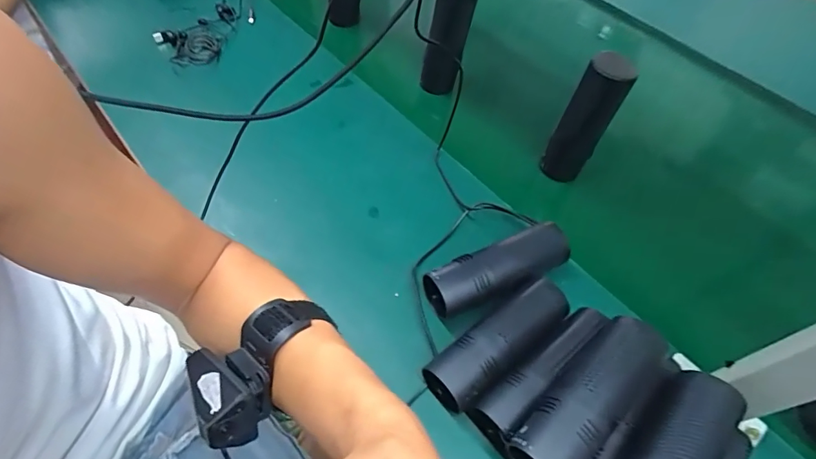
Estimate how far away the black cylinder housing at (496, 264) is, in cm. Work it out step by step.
Opposite edges: (427, 300), (565, 236)
True span ≈ 17.2 cm
Apparent span = √((565 - 427)² + (300 - 236)²) = 152 px
Focal length ≈ 450 px
Distance = focal length · true span / apparent span = 450 · 17.2 / 152 = 50.9 cm
